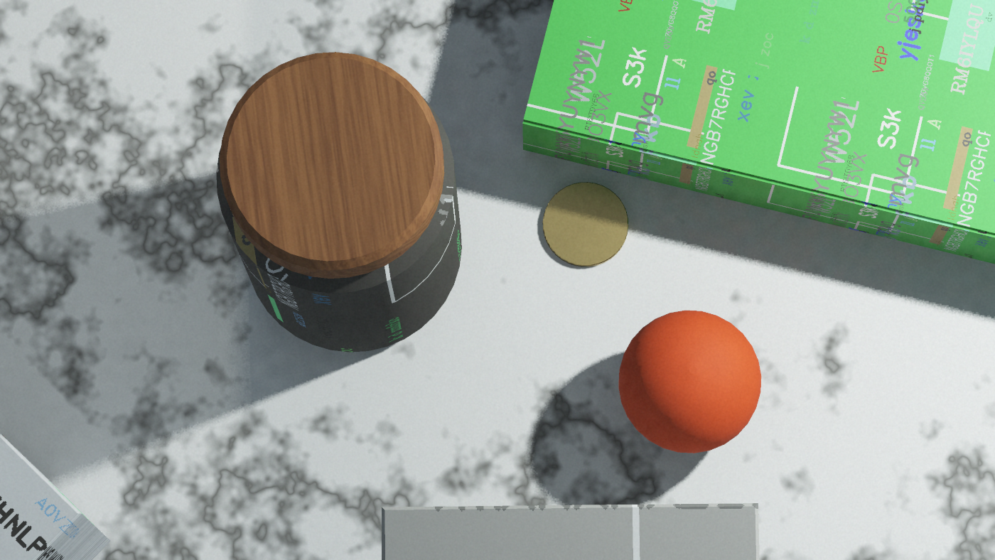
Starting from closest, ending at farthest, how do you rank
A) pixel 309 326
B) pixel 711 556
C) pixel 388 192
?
pixel 711 556 < pixel 388 192 < pixel 309 326

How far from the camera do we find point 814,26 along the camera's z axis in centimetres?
95.9

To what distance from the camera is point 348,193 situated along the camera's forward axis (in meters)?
0.867

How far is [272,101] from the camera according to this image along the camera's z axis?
2.860 ft

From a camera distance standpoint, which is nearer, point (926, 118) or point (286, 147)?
point (286, 147)

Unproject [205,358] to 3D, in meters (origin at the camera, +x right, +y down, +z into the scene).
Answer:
(-0.083, 0.022, 0.977)

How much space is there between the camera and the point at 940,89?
0.955 m

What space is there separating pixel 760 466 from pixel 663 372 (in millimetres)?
52

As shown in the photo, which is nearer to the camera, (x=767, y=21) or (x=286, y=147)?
(x=286, y=147)

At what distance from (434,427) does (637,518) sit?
186mm

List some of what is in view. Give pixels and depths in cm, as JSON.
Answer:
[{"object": "jar", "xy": [341, 200], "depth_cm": 86.7}]

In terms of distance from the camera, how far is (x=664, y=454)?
970mm

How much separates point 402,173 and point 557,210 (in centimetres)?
12.2

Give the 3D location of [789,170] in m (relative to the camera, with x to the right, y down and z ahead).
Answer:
(0.081, -0.030, 0.952)

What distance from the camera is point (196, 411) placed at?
0.974 meters

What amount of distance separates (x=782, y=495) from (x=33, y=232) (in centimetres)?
22.7

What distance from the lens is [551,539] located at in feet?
2.602

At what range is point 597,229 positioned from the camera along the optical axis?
3.218 ft
